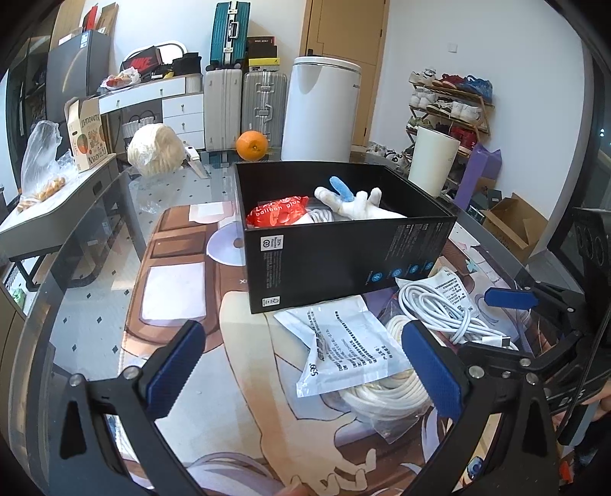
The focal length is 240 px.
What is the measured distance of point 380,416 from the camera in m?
0.105

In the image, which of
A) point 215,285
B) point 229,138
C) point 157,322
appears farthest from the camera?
point 229,138

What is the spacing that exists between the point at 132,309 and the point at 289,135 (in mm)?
397

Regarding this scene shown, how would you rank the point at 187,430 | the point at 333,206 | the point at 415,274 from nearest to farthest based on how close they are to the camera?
1. the point at 187,430
2. the point at 415,274
3. the point at 333,206

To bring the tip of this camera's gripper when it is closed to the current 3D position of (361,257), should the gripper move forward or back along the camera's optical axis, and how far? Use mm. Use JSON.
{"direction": "forward", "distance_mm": 30}

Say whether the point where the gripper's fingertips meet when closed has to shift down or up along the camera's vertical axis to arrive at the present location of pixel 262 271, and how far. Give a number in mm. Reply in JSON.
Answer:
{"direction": "up", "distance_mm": 24}

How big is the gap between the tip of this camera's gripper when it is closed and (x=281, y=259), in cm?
3.5

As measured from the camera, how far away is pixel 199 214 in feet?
0.866

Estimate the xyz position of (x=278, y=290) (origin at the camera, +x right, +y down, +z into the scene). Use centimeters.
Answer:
(-1.8, 2.5, 15.7)

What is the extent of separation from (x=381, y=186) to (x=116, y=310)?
304 millimetres

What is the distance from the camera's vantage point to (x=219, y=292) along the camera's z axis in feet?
0.583

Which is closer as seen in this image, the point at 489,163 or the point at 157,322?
the point at 157,322

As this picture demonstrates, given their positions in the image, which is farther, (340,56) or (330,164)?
(340,56)

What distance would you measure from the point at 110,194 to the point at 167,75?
166.4cm

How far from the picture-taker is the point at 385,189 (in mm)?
259

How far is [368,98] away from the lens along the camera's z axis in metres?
2.158

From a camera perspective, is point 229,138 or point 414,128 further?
point 229,138

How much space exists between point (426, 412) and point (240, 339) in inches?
5.40

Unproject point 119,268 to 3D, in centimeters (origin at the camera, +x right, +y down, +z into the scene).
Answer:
(-18.6, 1.5, 18.2)

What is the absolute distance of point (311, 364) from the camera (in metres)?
0.114

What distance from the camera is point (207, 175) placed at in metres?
0.365

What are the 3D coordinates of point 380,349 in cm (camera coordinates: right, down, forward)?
(4.6, 5.8, 12.8)

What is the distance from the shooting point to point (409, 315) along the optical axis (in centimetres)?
16.0

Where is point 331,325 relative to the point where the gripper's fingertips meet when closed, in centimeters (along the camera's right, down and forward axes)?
(1.9, 1.5, 2.8)

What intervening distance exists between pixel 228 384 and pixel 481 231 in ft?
1.446

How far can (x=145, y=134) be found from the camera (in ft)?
1.032

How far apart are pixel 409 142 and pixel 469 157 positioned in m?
0.890
